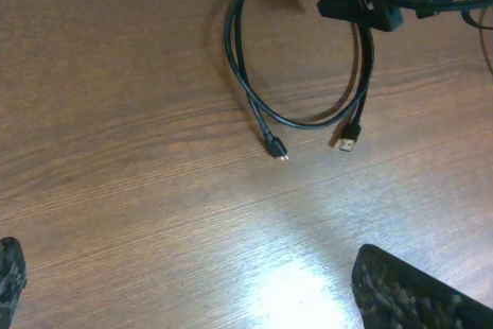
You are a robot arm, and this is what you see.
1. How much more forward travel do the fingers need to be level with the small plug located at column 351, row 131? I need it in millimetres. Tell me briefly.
264 millimetres ahead.
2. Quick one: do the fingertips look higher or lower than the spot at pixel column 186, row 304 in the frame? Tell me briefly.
In the frame, the fingertips appear higher than the spot at pixel column 186, row 304.
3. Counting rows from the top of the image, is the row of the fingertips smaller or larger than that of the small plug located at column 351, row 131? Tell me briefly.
The row number is larger for the fingertips.
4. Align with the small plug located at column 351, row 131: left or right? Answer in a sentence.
Pretty sure it's right.
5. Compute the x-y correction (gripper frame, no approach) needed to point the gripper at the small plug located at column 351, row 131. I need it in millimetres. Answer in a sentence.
The gripper should go 167 millimetres right and 82 millimetres down.
